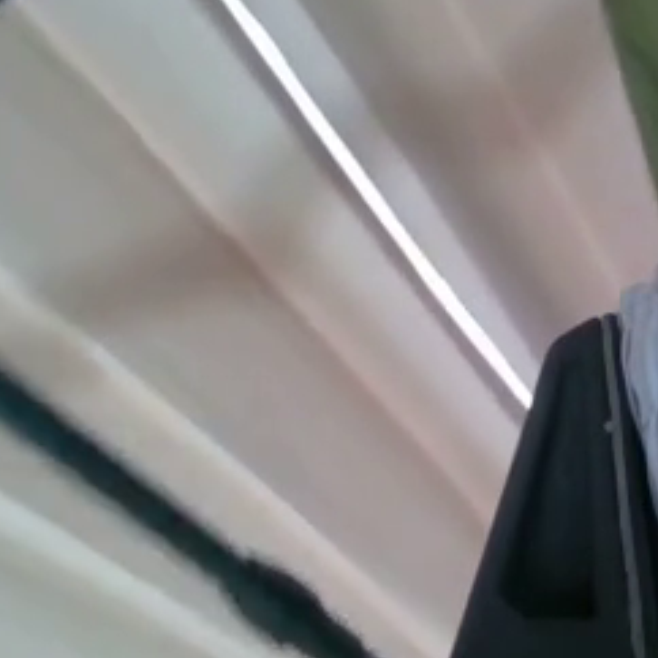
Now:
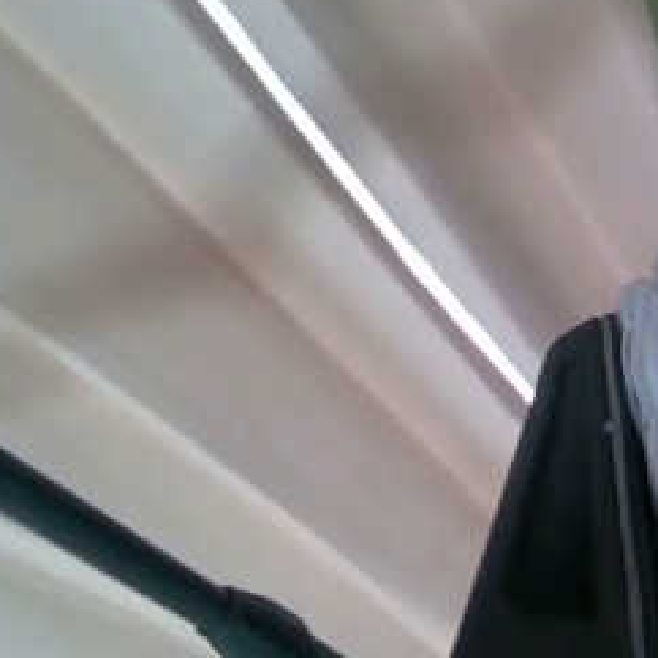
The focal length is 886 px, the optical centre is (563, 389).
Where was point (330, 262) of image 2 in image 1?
[346, 268]
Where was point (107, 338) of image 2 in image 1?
[135, 333]
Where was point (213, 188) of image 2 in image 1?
[240, 197]
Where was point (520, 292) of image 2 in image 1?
[522, 301]
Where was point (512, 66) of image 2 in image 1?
[521, 92]
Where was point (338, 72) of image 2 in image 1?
[363, 92]
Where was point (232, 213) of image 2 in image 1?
[257, 220]
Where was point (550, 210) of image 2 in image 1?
[552, 226]
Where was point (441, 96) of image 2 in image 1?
[455, 117]
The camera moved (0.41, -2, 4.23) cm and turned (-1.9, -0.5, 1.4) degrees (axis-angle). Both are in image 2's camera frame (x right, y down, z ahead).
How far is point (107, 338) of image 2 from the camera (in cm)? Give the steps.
Match in image 1: (135, 333)
Lens distortion: small
With the camera's turn undone = (135, 333) rotated by (1.9, 0.5, -1.4) degrees = (142, 314)
Shift in x = 142 - 107 = 35 px
Pixels from centre = 142 - 563 = -421 px
Depth = (focal length * move right - pixels from centre * move ahead) / shift = (886 * 0.41 - (-421) * 4.23) / 35 = (363.26 - (-1780.83)) / 35 = 2144.09 / 35 = 61.3 cm
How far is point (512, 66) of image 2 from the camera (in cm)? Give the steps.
Match in image 1: (521, 92)
Lens distortion: small
With the camera's turn undone = (521, 92) rotated by (1.9, 0.5, -1.4) degrees = (521, 60)
Shift in x = 521 - 512 = 9 px, too small to triangulate
Depth ~ 57.1 cm
